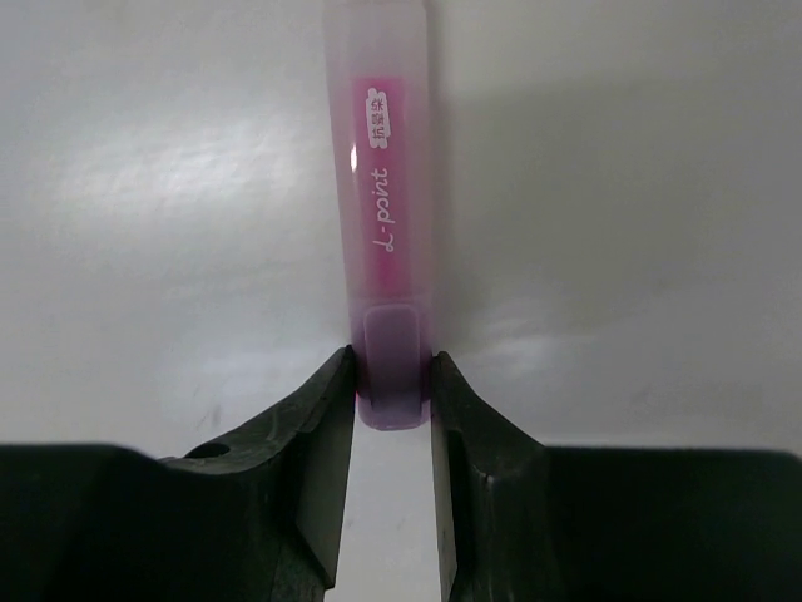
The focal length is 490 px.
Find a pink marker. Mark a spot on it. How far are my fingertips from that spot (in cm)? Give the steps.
Where the fingertips would meet: pixel (392, 360), depth ≈ 14.9 cm
Pink marker: pixel (377, 62), depth ≈ 11.2 cm
Forward = object depth - fingertip depth = 11.2 - 14.9 = -3.7 cm
Right of the fingertips ≈ -0.2 cm
Down from the fingertips ≈ -7.3 cm
Straight-line distance = √(forward² + right² + down²) = √((-3.7)² + (-0.2)² + (-7.3)²) = 8.2 cm
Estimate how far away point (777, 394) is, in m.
0.15
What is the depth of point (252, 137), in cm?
12.4
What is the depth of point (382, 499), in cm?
17.6
